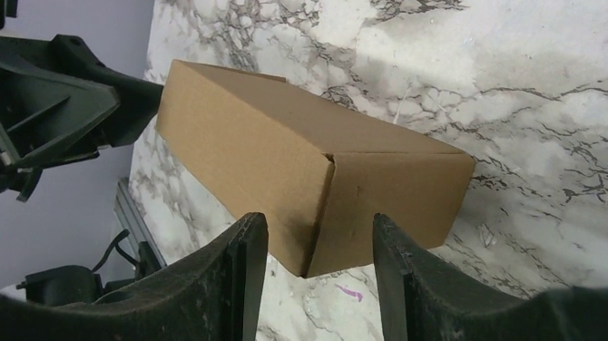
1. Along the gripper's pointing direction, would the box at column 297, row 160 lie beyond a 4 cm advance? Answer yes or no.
No.
